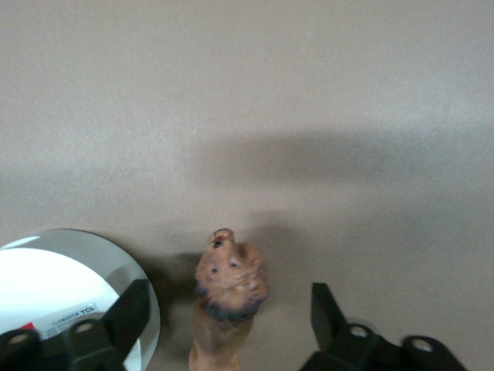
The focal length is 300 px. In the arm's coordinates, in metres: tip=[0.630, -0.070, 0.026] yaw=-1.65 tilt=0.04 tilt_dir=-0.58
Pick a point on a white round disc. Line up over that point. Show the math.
White round disc: pixel (46, 282)
Spot straight below the gripper: (230, 302)
Gap right in the image ≈ -0.096 m
Gap up in the image ≈ 0.014 m
Image right, in the arm's axes = (cos(yaw), sin(yaw)) = (cos(-1.65), sin(-1.65)) = (-0.079, -0.997)
Image up, in the arm's axes = (-sin(yaw), cos(yaw)) = (0.997, -0.079)
Move = gap right × image right + gap up × image up = -0.096 × (-0.079, -0.997) + 0.014 × (0.997, -0.079) = (0.022, 0.095) m
Goal = tip + move = (0.630, -0.070) + (0.022, 0.095) = (0.652, 0.025) m
Distance to move = √(0.022² + 0.095²) = 0.098 m
Lined up already (within 0.02 m)? 0.098 ≥ 0.02, so no
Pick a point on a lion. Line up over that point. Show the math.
Lion: pixel (228, 294)
Spot straight below the gripper: (230, 302)
Gap right in the image ≈ 0.001 m
Gap up in the image ≈ 0.023 m
Image right, in the arm's axes = (cos(yaw), sin(yaw)) = (cos(-1.65), sin(-1.65)) = (-0.079, -0.997)
Image up, in the arm's axes = (-sin(yaw), cos(yaw)) = (0.997, -0.079)
Move = gap right × image right + gap up × image up = 0.001 × (-0.079, -0.997) + 0.023 × (0.997, -0.079) = (0.023, -0.003) m
Goal = tip + move = (0.630, -0.070) + (0.023, -0.003) = (0.653, -0.073) m
Distance to move = √(0.023² + (-0.003)²) = 0.023 m
Lined up already (within 0.02 m)? 0.023 ≥ 0.02, so no
